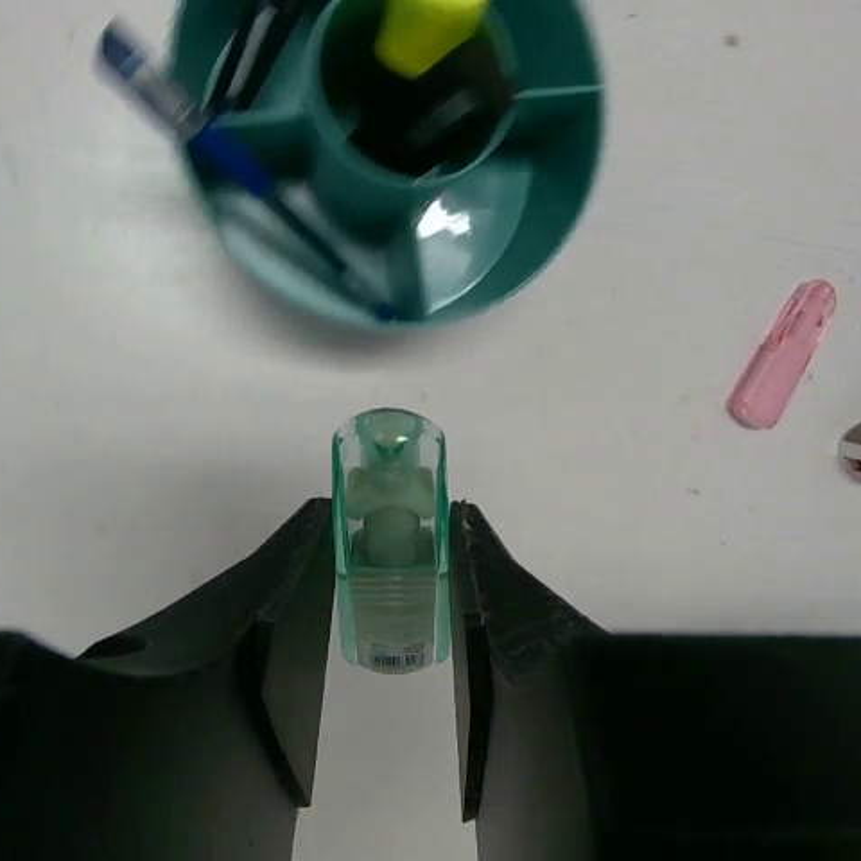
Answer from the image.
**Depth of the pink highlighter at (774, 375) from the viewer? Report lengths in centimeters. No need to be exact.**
37 centimeters from the camera.

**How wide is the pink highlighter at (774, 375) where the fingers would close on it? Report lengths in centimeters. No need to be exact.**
3 centimeters wide.

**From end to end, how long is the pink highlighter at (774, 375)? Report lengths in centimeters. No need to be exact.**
Roughly 9 centimeters at its longest.

